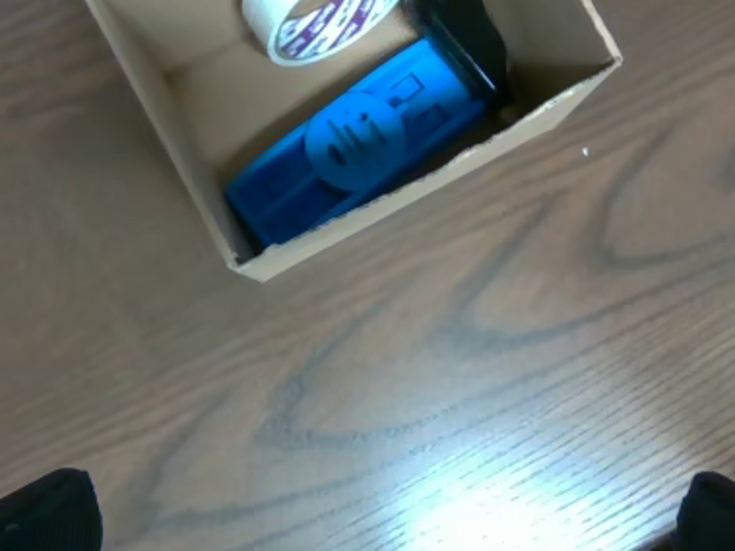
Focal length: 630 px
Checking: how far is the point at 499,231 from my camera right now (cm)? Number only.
36.3
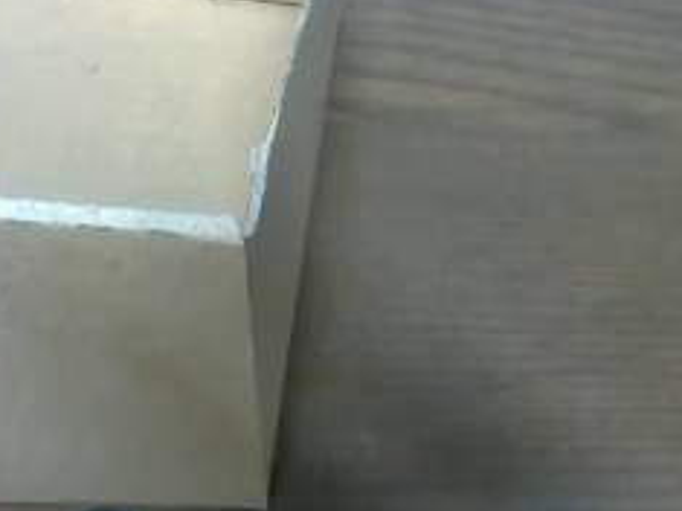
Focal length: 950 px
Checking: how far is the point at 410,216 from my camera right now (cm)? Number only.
28.9
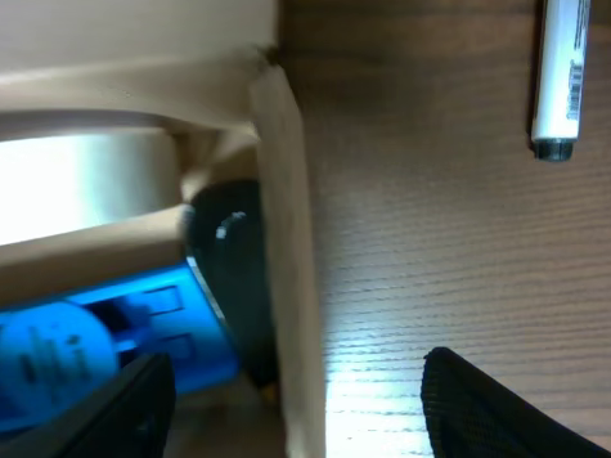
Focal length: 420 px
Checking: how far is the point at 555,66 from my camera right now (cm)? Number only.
15.9
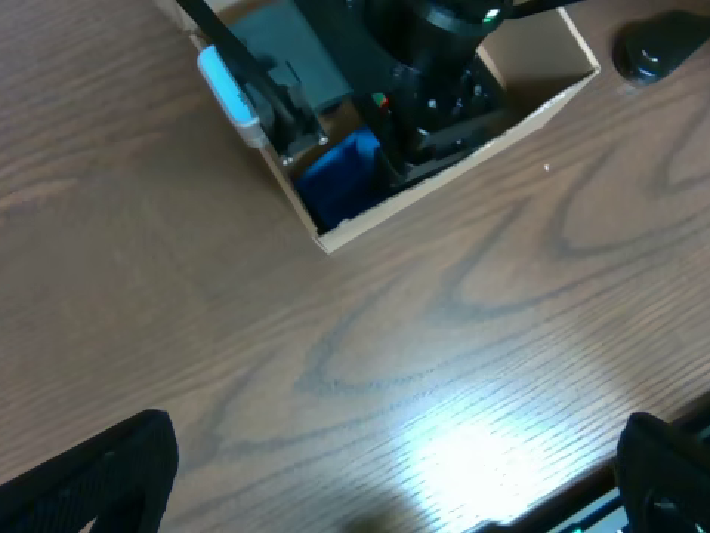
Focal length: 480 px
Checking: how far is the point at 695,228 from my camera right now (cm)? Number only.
35.2
